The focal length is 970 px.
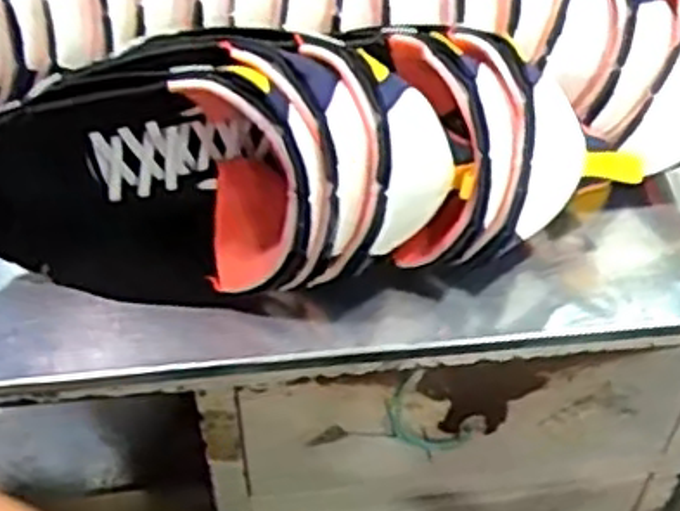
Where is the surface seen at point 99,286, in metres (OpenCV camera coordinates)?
(-0.156, 0.020, 0.638)

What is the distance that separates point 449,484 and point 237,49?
381 millimetres

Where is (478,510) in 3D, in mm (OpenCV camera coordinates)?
(112, 205, 779)

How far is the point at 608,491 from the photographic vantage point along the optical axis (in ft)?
2.574

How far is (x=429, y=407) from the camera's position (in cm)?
66.9

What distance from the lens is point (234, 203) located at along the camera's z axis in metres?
0.635

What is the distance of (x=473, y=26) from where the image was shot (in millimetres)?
623

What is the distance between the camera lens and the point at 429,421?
680 millimetres

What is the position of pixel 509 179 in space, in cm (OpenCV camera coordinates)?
(10.2, -4.6, 58.0)

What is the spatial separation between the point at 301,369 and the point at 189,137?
0.168 metres

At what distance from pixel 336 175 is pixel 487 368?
178 mm

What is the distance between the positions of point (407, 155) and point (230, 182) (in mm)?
135

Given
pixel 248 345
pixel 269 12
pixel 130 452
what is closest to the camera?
pixel 248 345

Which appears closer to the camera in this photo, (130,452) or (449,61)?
(449,61)

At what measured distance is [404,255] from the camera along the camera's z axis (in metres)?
0.619

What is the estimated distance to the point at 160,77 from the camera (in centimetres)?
54.2

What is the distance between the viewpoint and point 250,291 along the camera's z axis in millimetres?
611

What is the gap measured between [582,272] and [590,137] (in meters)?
0.103

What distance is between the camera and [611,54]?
634 mm

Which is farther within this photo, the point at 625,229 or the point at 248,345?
the point at 625,229

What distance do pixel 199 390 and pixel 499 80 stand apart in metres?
0.272

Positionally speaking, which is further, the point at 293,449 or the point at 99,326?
the point at 293,449

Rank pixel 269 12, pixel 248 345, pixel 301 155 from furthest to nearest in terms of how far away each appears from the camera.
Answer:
pixel 269 12, pixel 248 345, pixel 301 155
